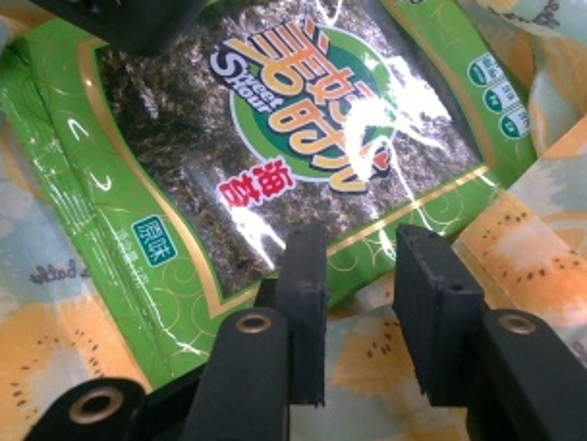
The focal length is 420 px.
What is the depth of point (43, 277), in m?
0.116
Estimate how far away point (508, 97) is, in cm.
12.7
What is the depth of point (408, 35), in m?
0.135
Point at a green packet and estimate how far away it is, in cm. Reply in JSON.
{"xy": [327, 111], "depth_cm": 12.6}
